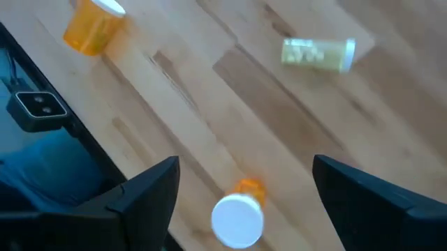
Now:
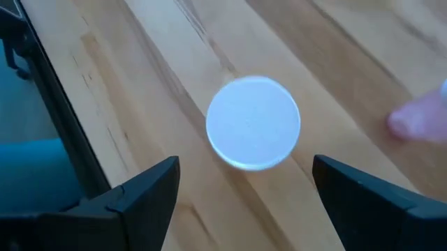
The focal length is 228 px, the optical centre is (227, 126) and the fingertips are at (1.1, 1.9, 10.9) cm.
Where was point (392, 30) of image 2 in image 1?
[340, 104]
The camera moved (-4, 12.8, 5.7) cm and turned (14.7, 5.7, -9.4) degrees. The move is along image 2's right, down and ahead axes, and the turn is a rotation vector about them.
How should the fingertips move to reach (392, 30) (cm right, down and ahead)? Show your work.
In image 1: (340, 104)
Lens distortion: small
Corrected for the turn = (340, 104) rotated by (-14.7, -5.7, 9.4) degrees = (312, 179)
Parallax in y = 179 - 30 = 149 px
Pixels from centre = 179 - 126 = 53 px
Depth = (focal length * move down - pixels from centre * move ahead) / parallax = (228 * 12.8 - 53 * 5.7) / 149 = (2918.4 - 302.1) / 149 = 2616.3 / 149 = 17.6 cm
Right of the camera ≈ 12.9 cm
Down from the camera ≈ -7.5 cm
From the fingertips = (right, down, depth) - fingertips = (12.9, -7.5, 17.6) - (1.1, 1.9, 10.9) = (11.8, -9.4, 6.7) cm
Between the fingers? no
